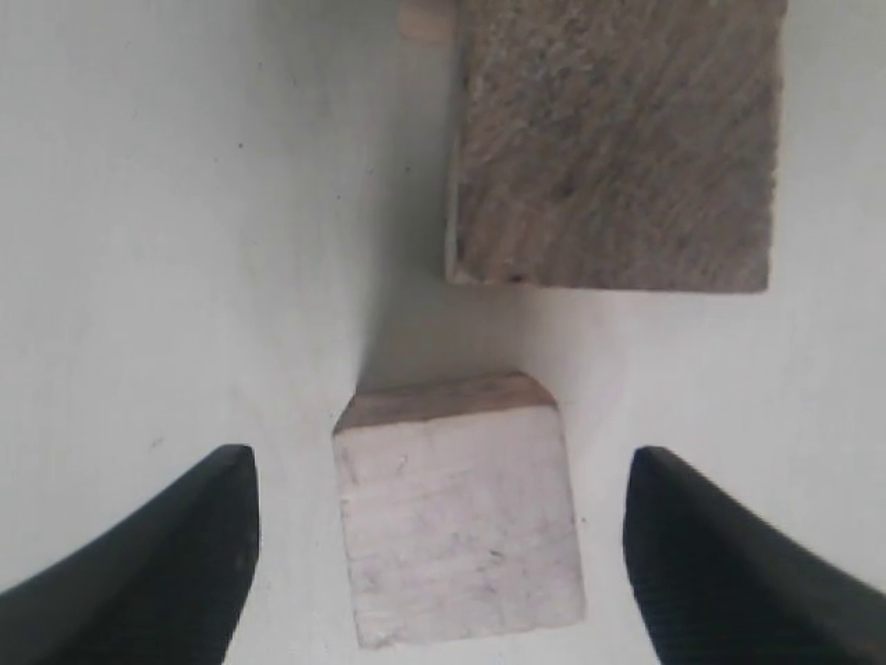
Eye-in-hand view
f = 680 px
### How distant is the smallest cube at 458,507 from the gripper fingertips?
1.5 cm

